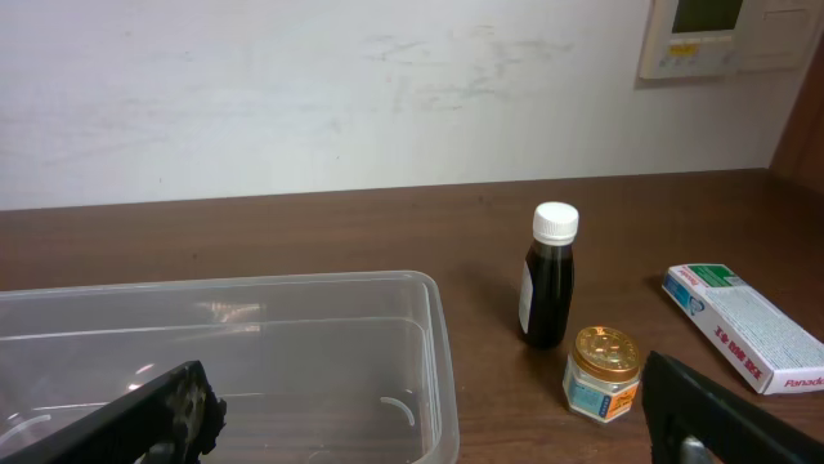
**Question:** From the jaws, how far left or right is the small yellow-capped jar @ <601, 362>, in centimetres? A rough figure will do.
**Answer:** The left/right displacement of the small yellow-capped jar @ <601, 362> relative to the tool tip is 12 centimetres to the right.

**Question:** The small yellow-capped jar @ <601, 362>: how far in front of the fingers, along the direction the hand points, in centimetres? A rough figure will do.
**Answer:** In the pointing direction, the distance still to close between the jaws and the small yellow-capped jar @ <601, 362> is 13 centimetres.

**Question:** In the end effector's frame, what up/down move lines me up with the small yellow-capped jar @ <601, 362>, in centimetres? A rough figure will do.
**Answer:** The up/down offset of the small yellow-capped jar @ <601, 362> from the tool axis, in the tool frame, is 11 centimetres down.

